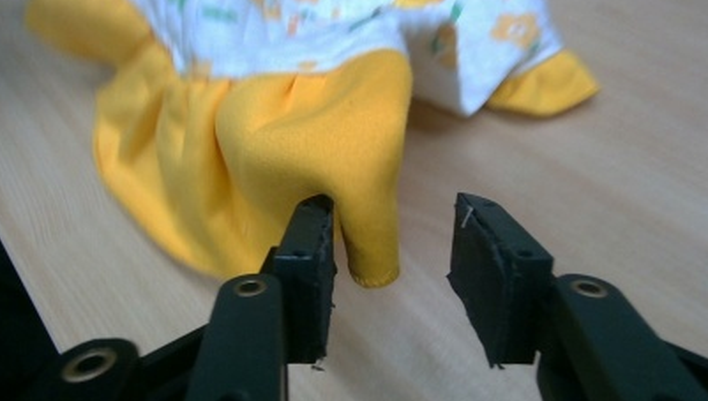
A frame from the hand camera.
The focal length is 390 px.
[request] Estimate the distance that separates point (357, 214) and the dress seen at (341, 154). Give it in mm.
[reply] Around 15 mm
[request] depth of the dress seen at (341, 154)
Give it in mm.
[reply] Around 94 mm
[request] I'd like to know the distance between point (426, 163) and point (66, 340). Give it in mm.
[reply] Around 168 mm
